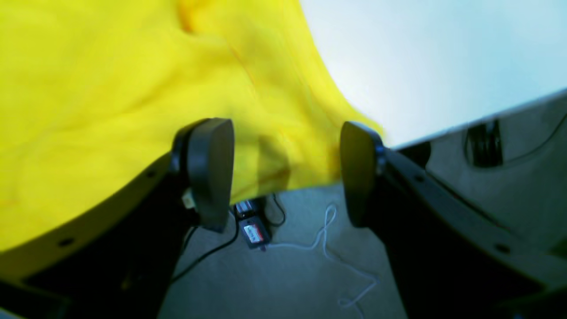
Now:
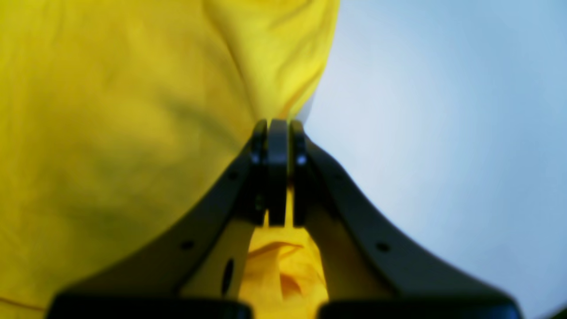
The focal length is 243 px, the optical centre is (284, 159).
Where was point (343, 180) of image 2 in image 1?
on the gripper
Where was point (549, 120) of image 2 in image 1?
out of view
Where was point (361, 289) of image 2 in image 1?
on the gripper
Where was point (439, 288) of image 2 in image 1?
on the gripper
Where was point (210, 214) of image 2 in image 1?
on the gripper
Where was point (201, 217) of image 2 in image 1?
on the gripper
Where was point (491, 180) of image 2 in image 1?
out of view
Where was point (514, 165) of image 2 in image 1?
out of view
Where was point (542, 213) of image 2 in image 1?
out of view
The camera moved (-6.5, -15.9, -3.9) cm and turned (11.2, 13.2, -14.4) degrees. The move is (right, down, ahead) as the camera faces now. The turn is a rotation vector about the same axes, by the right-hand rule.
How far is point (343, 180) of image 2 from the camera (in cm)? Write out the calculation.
Match in image 1: it moves with the camera, so can't triangulate
Depth by eye ≈ 8.1 cm
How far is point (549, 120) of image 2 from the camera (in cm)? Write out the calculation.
Match in image 1: out of view, so can't triangulate
Depth by eye ≈ 23.1 cm
